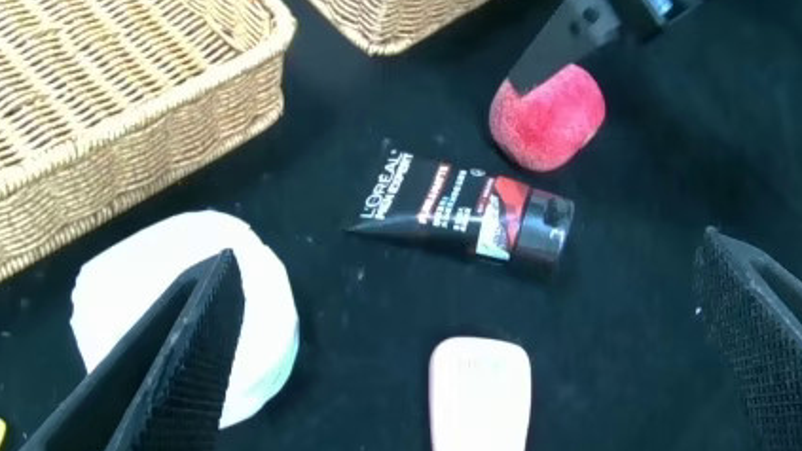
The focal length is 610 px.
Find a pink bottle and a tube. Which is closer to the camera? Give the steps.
Pink bottle: at (478, 366), depth ≈ 31.8 cm
Tube: at (465, 211), depth ≈ 35.3 cm
Compare the depths: 31.8 < 35.3
Closer: pink bottle
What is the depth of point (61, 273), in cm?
31.1
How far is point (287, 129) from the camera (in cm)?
38.5
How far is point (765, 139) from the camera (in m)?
0.501
